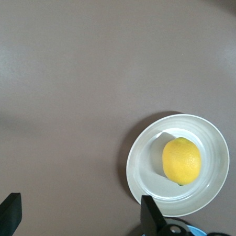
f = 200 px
How far do I shift left or right to line up with the beige-cream plate @ (210,142) in metres? Answer in a sentence.
Answer: To line the gripper up with the beige-cream plate @ (210,142), it needs to move 0.229 m right.
How far to go forward till I'm level with the lemon @ (181,161) in metres? Answer in a sentence.
Answer: Only counting the approach direction, the lemon @ (181,161) is forward of the fingertip plane by 0.167 m.
Measure the sideways offset of the lemon @ (181,161) from the jaws. Use metres. Answer in a sentence.
Answer: The lateral offset of the lemon @ (181,161) from the gripper fingertips is 0.152 m right.
Along the gripper's pointing direction, how far is the fingertip plane from the beige-cream plate @ (210,142) in metres? Answer in a sentence.
Answer: Counting only the direction the gripper points, the beige-cream plate @ (210,142) is ahead of the jaw tips by 0.219 m.
State the up/down offset of the beige-cream plate @ (210,142) from the gripper's pointing line in the tool frame. Use metres. Answer in a sentence.
Answer: In the gripper's own frame, the beige-cream plate @ (210,142)'s up/down displacement from the approach line is 0.016 m up.
